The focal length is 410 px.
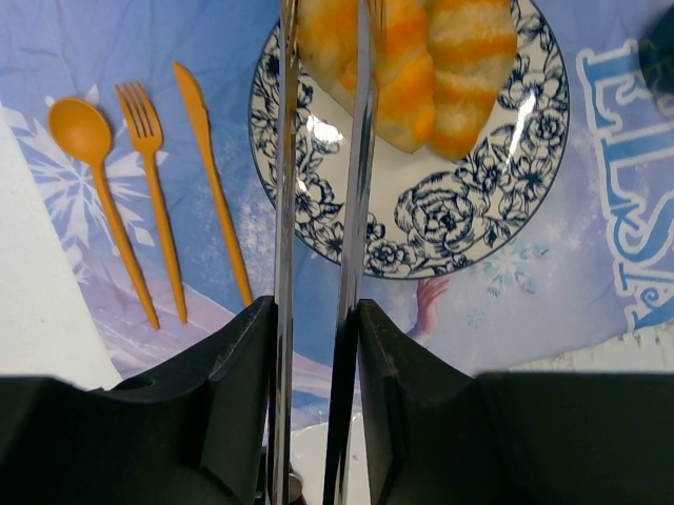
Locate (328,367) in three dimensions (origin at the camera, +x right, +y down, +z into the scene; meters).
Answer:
(-0.004, 0.088, 0.332)

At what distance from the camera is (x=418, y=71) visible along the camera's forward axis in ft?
0.664

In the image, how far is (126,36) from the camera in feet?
0.924

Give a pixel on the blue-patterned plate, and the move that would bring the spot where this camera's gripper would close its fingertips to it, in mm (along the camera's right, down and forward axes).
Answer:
[463,221], offset (102, -44, 152)

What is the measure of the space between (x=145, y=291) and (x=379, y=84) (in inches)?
9.12

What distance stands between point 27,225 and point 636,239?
463 mm

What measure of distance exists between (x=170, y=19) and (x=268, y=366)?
26.5 centimetres

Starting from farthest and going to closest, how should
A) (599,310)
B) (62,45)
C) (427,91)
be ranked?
1. (599,310)
2. (62,45)
3. (427,91)

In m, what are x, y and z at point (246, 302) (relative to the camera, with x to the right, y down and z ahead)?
(-0.066, 0.034, 0.319)

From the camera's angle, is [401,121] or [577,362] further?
[577,362]

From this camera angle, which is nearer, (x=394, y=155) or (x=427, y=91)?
(x=427, y=91)

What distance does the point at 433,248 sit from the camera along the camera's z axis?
30.2 cm

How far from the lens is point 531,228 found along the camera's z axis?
12.23 inches

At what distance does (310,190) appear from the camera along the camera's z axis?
0.296 metres

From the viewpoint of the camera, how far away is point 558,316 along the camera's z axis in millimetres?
324

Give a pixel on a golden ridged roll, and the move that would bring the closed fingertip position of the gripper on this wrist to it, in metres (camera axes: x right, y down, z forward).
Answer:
[329, 42], offset (0.004, -0.116, 0.038)

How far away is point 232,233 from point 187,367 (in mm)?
233

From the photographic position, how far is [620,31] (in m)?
0.283

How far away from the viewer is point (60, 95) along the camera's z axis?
0.288 meters
